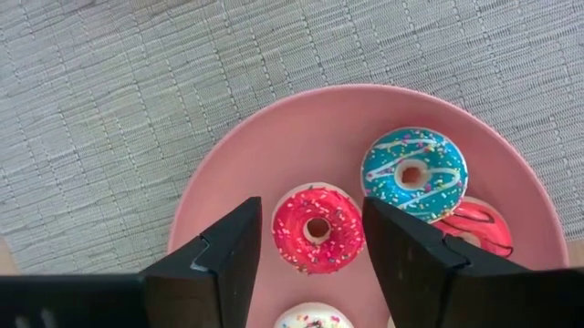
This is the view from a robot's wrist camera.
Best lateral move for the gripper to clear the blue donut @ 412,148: left.
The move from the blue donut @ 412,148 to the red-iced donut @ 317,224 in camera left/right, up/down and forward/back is 4 centimetres to the left, 4 centimetres down and 1 centimetre forward.
